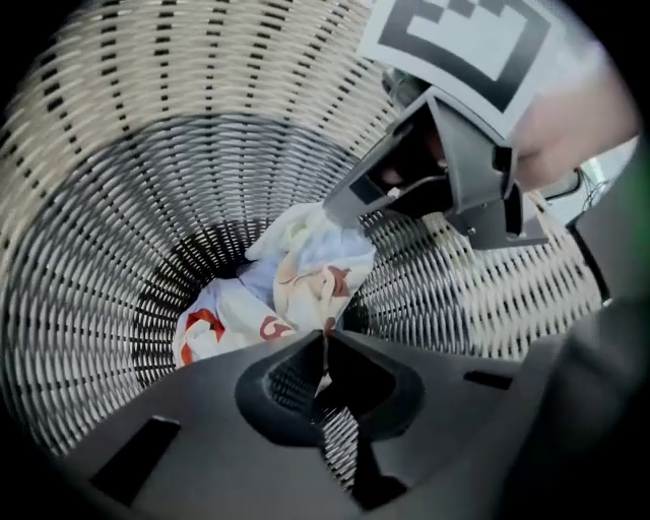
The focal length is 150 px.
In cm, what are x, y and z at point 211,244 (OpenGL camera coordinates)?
(-16.4, 2.0, -19.8)

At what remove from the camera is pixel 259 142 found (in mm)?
123

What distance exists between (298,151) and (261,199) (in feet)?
0.245

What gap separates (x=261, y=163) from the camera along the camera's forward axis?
0.142 m

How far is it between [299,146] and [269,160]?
0.035 metres

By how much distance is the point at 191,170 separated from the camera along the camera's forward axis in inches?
4.26

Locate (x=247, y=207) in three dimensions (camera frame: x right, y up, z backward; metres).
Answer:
(-0.098, 0.065, -0.182)

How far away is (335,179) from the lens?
181 mm

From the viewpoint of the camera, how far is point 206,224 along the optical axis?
0.168 metres

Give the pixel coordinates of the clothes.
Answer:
[291, 290]

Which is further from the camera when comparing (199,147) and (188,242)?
(188,242)

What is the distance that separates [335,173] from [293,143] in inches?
2.44

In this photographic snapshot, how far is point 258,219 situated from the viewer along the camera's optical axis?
20.6cm

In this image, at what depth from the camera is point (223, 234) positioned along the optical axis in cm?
19.8

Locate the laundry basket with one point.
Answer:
(123, 152)

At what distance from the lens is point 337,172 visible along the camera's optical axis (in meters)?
0.173

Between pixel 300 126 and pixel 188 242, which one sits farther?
pixel 188 242

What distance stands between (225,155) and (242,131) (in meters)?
0.029

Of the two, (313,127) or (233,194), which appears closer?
(313,127)
